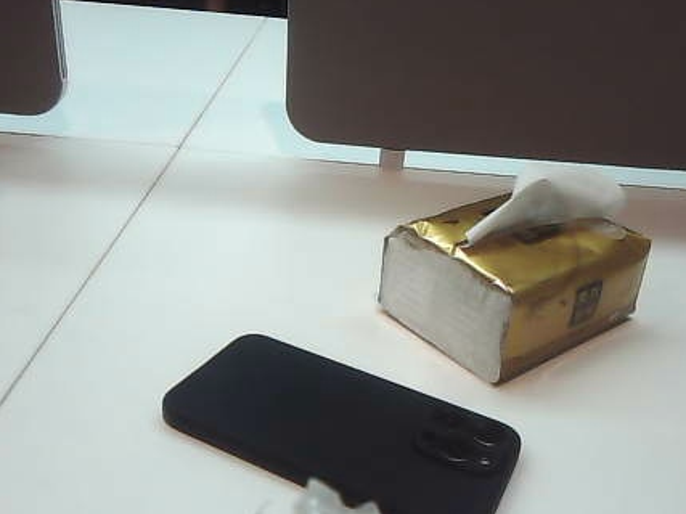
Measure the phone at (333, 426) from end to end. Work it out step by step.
True size ≈ 16.2 cm
Opposite edges: (198, 368), (501, 498)
Apparent size = sqrt((501 - 198)^2 + (498 - 368)^2) = 330 px
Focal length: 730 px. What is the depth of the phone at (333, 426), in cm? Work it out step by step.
Depth = focal length * true size / apparent size = 730 * 16.2 / 330 = 35.8 cm
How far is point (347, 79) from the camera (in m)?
0.640
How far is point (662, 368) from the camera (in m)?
0.425
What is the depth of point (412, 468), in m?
0.321
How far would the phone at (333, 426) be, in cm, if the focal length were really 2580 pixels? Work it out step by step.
Depth = focal length * true size / apparent size = 2580 * 16.2 / 330 = 126.7 cm
